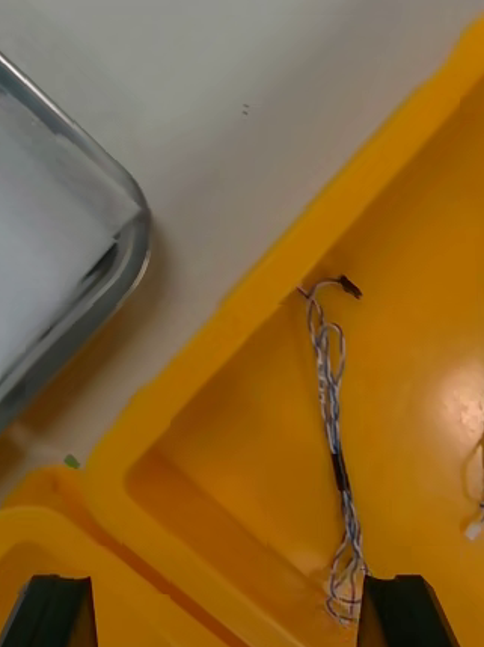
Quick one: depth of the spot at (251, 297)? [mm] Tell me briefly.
In this image, the depth of the spot at (251, 297) is roughly 227 mm.
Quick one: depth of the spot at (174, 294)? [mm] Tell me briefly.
In this image, the depth of the spot at (174, 294) is roughly 289 mm.
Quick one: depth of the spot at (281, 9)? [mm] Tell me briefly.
In this image, the depth of the spot at (281, 9) is roughly 281 mm.
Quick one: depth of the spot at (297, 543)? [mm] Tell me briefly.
In this image, the depth of the spot at (297, 543) is roughly 306 mm.
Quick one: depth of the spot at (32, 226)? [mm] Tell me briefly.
In this image, the depth of the spot at (32, 226) is roughly 274 mm.
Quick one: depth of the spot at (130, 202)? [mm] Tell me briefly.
In this image, the depth of the spot at (130, 202) is roughly 248 mm.
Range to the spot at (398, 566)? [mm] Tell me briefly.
The spot at (398, 566) is at a depth of 313 mm.
